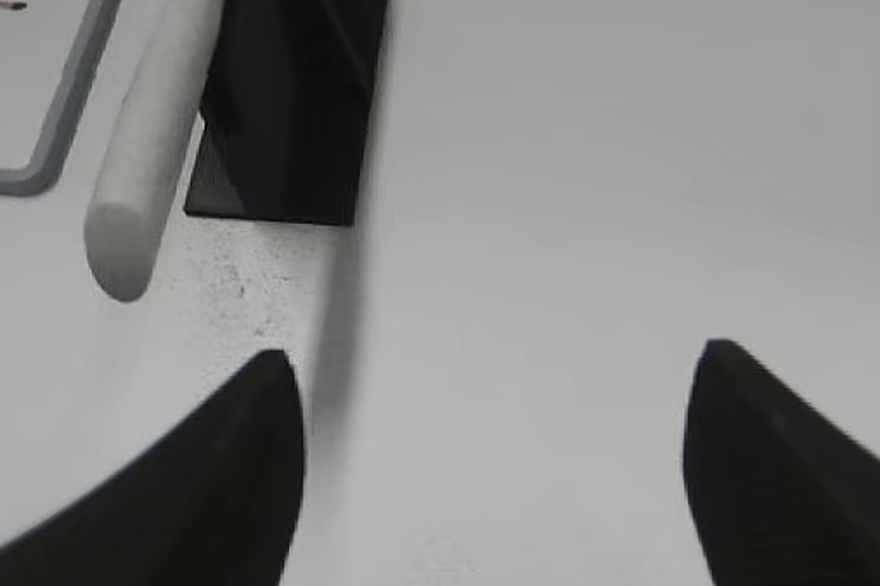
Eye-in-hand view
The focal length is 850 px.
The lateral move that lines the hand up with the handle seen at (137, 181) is 4in left.
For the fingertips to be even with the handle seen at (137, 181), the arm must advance 5in.
